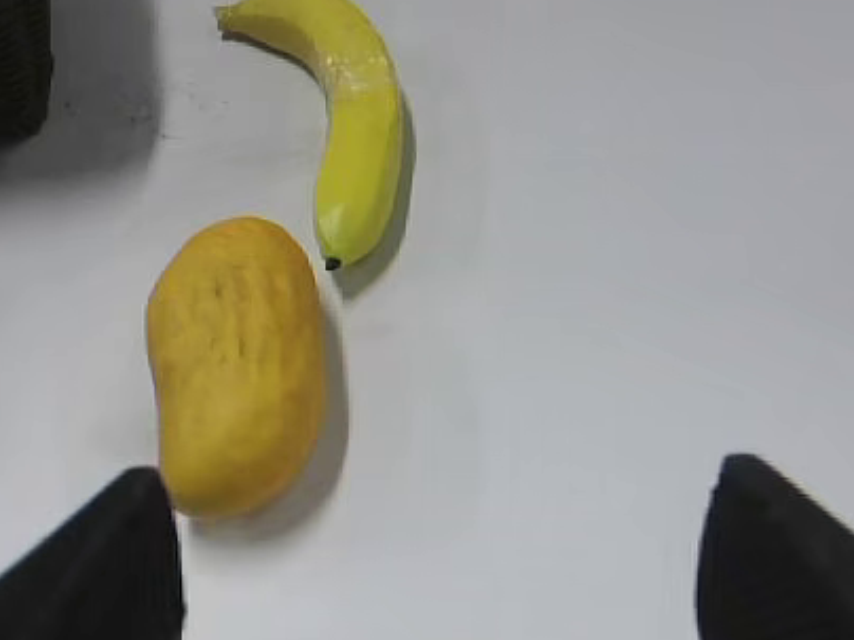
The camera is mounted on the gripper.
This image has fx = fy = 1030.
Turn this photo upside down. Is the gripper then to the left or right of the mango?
left
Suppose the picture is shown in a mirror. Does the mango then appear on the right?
yes
